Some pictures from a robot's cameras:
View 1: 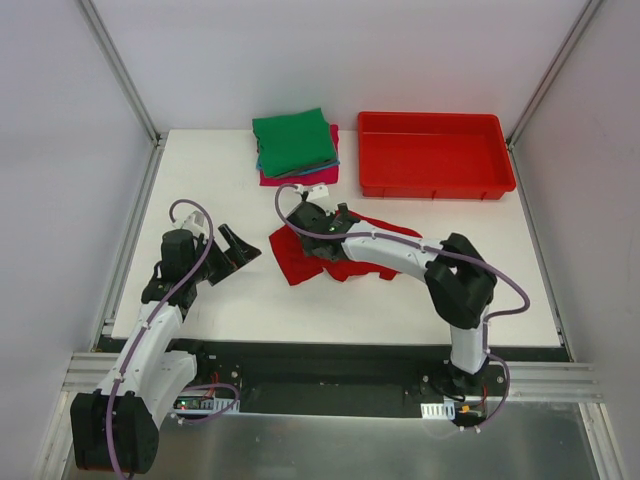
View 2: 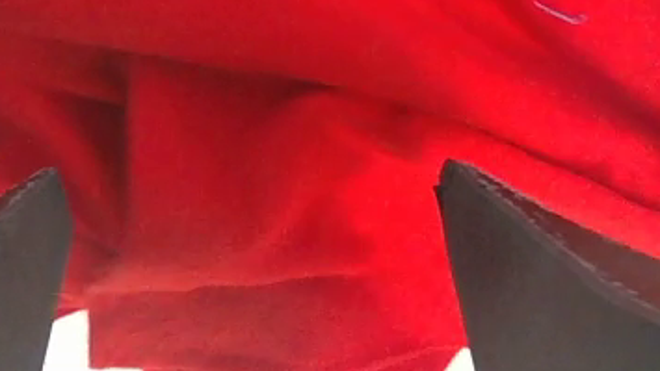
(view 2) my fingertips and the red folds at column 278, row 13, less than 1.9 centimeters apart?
Nope.
